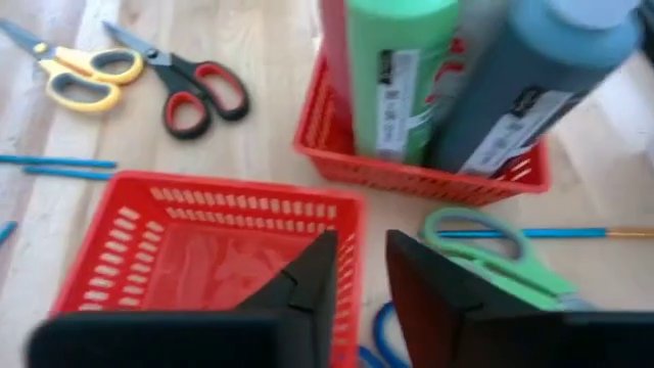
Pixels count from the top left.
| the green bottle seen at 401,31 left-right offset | Right 2 cm. |
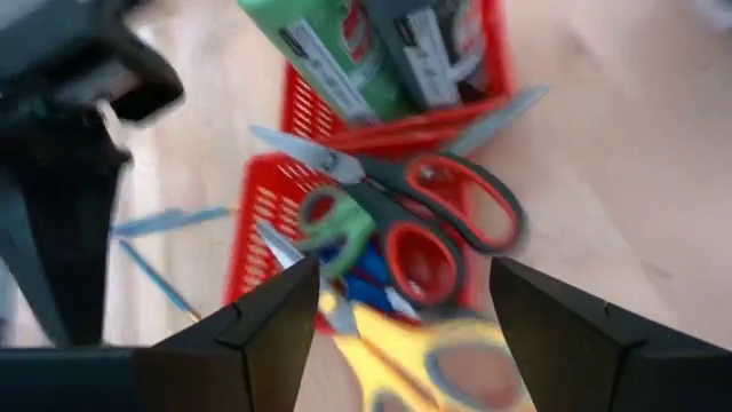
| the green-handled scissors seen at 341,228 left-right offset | Left 3 cm. |
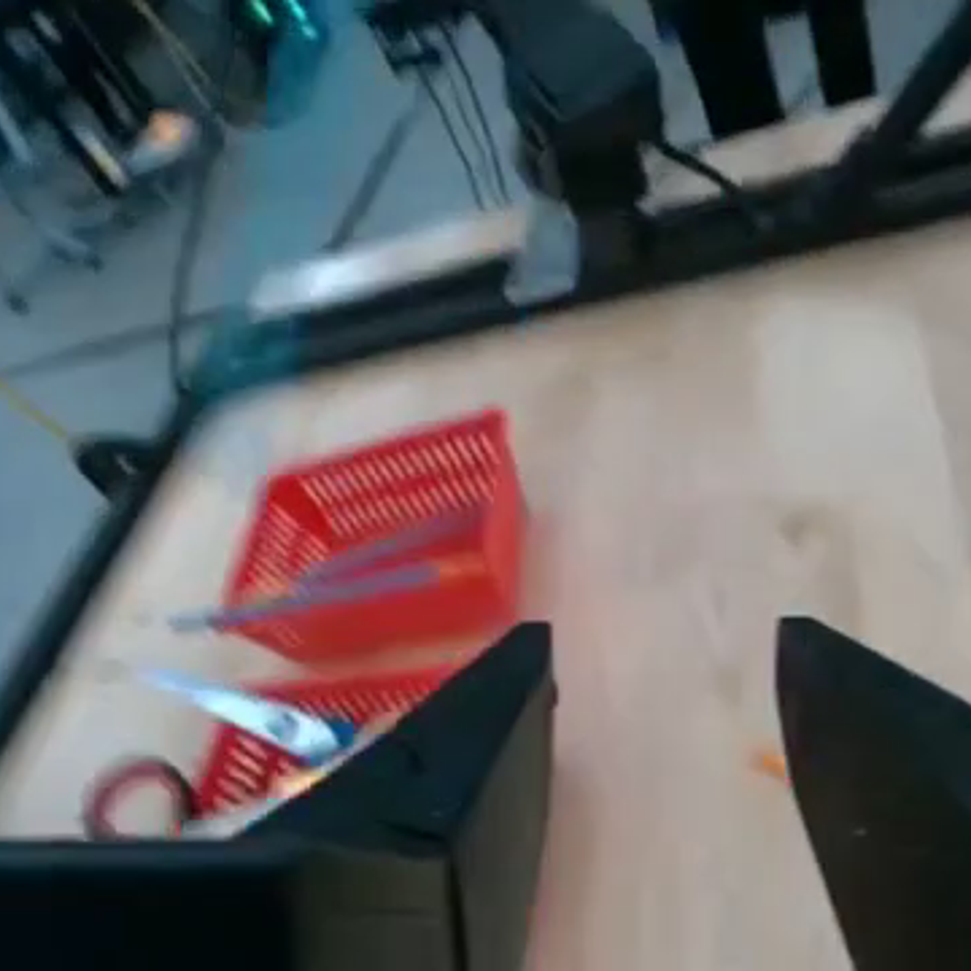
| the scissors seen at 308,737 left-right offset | Left 13 cm. |
